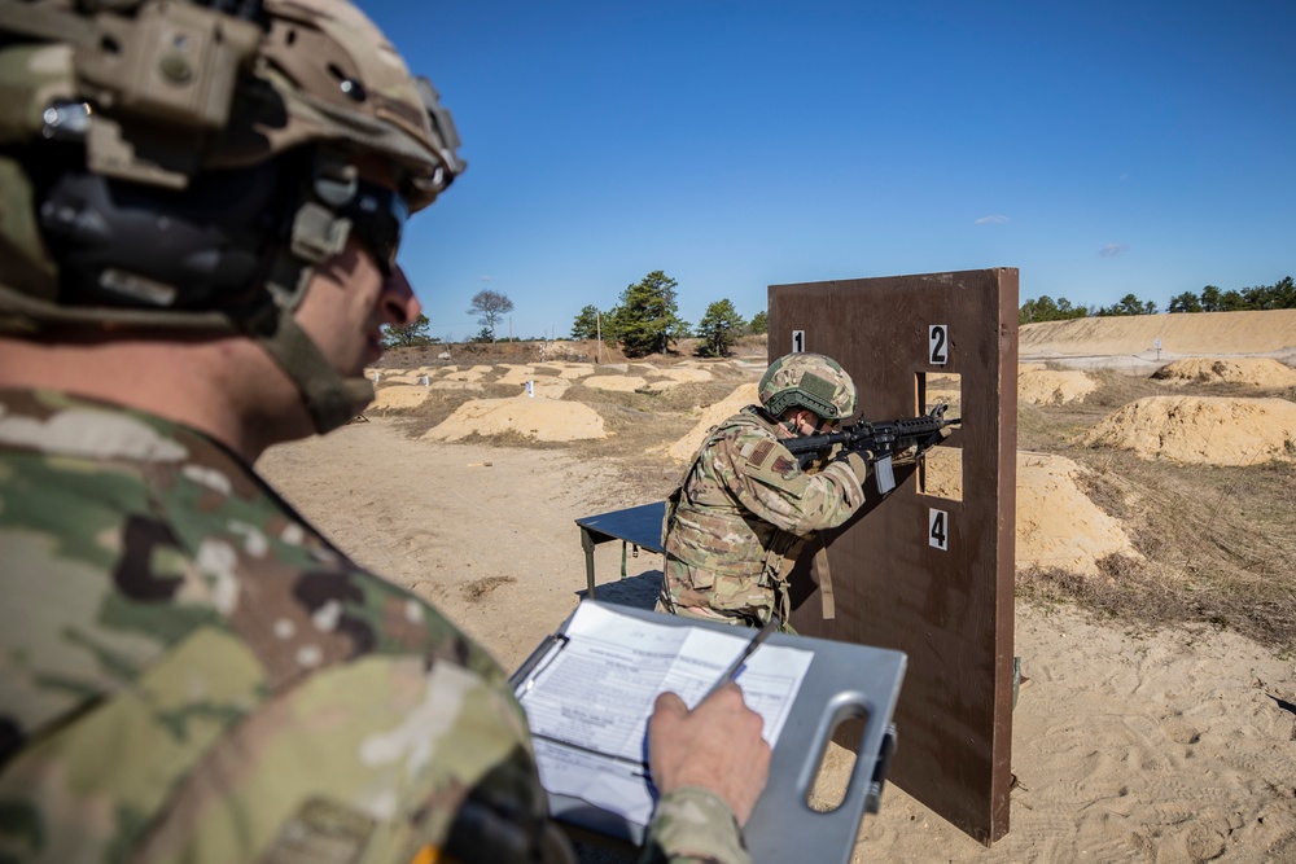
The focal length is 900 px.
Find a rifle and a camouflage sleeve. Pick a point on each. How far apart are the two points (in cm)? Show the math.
Rifle: pixel (878, 441), depth: about 261.6 cm
Camouflage sleeve: pixel (786, 485), depth: about 240.3 cm
Difference in the image plane: about 32.3 cm
Depth difference = 261.6 - 240.3 = 21.3 cm
Distance = sqrt(difference in the image plane^2 + depth difference^2) = sqrt(32.3^2 + 21.3^2) = 38.7 cm
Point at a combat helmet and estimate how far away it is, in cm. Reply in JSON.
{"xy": [808, 386], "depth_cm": 253.5}
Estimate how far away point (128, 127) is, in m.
0.929
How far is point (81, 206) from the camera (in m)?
0.935
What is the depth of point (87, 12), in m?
0.927
